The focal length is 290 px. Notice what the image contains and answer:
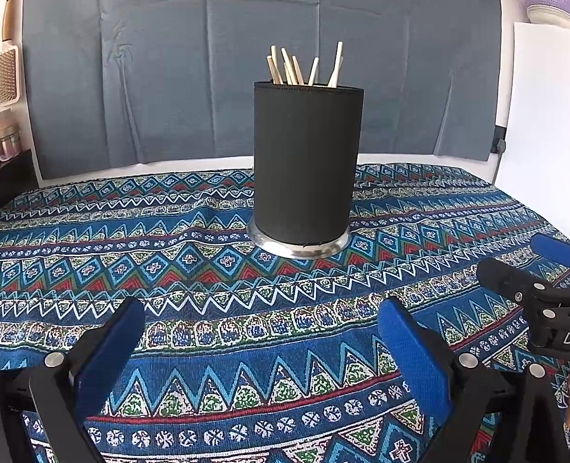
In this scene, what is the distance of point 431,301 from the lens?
23.9 cm

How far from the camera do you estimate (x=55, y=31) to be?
302mm

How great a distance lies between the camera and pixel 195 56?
16.38 inches

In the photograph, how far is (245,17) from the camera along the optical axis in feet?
1.306

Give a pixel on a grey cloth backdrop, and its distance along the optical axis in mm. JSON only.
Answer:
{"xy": [261, 30], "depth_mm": 418}

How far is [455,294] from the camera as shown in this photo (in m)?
0.246

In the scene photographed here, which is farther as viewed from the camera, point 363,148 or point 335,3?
point 363,148

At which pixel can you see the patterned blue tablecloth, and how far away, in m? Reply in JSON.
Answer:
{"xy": [214, 358], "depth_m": 0.181}

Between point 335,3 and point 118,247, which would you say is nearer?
point 118,247

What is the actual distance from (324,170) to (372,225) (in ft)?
0.444

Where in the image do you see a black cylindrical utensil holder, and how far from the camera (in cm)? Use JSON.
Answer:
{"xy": [307, 166], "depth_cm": 24.7}

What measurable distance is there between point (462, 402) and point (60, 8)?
670 millimetres

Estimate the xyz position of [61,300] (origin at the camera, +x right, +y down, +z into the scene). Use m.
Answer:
(-0.199, 0.066, 0.197)

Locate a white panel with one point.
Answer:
(566, 124)

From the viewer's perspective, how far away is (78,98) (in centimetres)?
38.9

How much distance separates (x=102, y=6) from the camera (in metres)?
0.312

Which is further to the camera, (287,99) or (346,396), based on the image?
(287,99)

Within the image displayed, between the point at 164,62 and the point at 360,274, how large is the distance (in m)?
0.453

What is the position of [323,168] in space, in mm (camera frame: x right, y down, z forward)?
(34, -55, 250)

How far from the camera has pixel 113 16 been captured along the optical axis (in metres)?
0.330

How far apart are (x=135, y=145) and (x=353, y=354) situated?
497 mm
